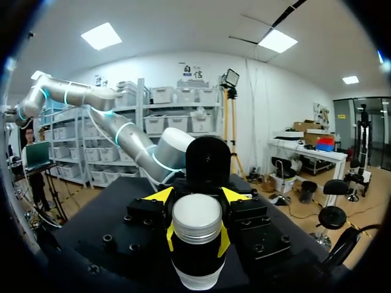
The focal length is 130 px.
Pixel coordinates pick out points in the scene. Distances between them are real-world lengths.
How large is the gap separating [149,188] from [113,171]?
1.601m

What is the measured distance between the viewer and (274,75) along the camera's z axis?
2.345 m

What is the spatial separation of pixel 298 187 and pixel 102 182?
3322mm

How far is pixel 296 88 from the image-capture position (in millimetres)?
2447

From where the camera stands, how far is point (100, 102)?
0.382m

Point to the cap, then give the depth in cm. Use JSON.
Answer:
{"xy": [196, 220], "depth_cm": 7.5}

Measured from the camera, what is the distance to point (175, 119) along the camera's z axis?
1.674 meters

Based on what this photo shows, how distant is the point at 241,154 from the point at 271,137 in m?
0.795

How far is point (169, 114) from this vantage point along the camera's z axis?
2103 millimetres

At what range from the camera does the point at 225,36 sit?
5.272 feet

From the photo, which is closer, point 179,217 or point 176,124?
point 179,217

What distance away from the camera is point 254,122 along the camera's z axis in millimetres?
2380

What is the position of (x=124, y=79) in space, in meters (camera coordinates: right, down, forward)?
(-1.491, -1.314, 2.040)

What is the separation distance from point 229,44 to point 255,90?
1086 millimetres

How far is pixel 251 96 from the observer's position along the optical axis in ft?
7.633

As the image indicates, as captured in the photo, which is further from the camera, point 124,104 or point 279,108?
point 279,108

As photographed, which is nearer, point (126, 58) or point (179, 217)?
point (179, 217)

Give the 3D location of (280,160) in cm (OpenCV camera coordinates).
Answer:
(100.1, 19.4, 133.1)
